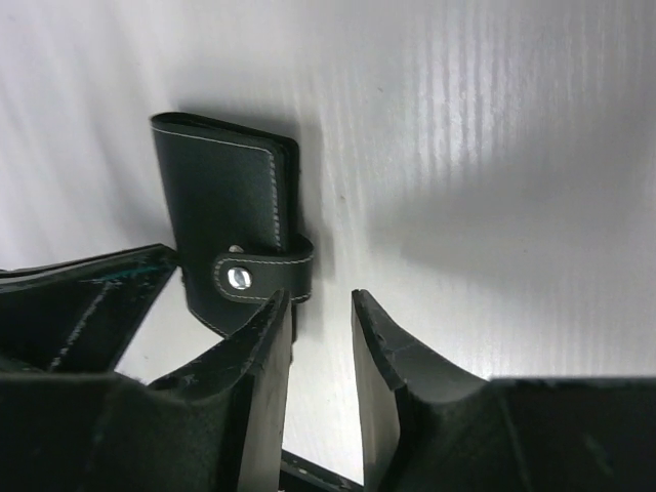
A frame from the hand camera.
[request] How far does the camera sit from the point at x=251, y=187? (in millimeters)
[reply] 173 mm
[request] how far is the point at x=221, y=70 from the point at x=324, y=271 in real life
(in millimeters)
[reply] 93 mm
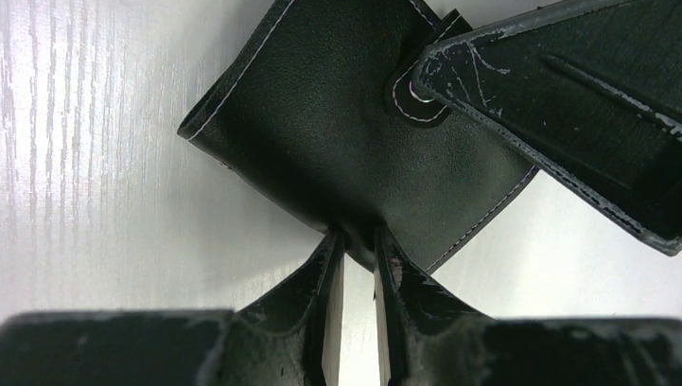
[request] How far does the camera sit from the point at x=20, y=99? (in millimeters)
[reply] 108 mm
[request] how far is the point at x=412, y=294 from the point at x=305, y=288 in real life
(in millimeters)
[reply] 24 mm
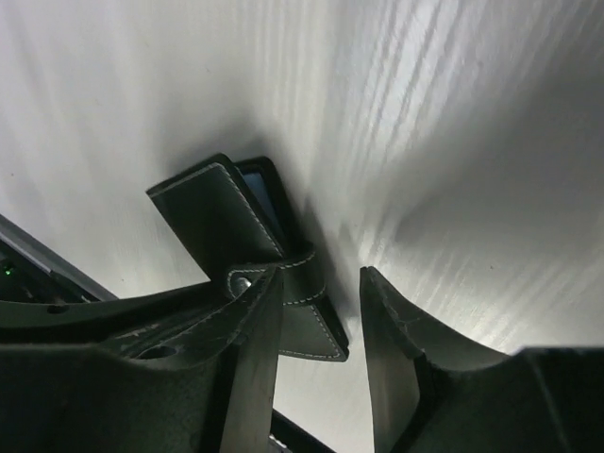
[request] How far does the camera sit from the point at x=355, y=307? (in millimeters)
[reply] 183 mm
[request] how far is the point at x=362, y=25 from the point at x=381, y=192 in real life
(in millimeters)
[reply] 54 mm
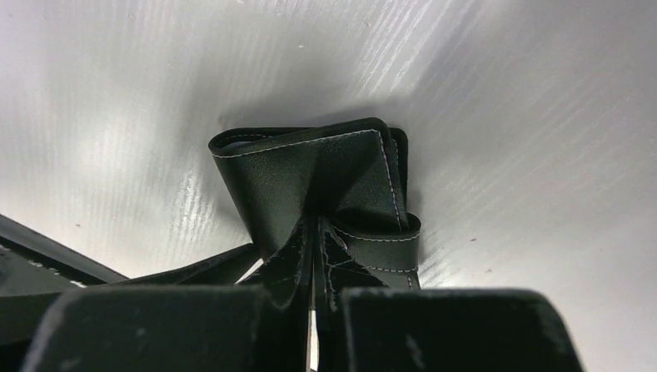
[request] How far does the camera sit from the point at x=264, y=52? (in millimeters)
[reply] 128 mm
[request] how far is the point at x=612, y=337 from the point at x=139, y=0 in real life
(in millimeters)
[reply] 252 mm
